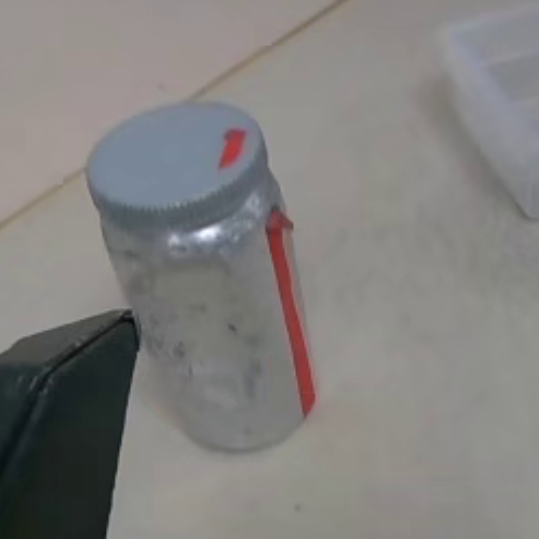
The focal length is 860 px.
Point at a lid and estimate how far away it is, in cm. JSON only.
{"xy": [179, 164], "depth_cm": 22.8}
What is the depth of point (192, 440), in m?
0.290
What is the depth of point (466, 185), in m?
0.367
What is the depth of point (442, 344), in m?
0.310
